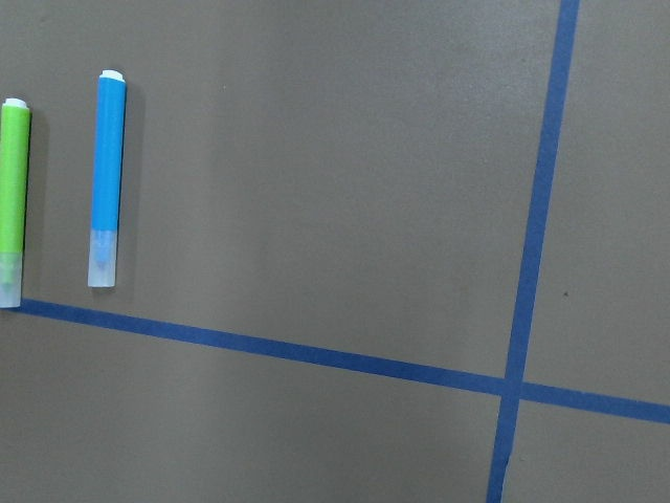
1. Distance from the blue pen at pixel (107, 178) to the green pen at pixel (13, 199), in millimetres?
65 mm
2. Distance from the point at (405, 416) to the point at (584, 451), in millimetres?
99 mm
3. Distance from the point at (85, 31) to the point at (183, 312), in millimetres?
193 mm
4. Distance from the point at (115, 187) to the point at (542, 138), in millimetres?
255 mm
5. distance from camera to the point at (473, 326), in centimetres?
27.5 cm
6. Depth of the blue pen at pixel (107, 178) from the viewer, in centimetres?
29.7 cm
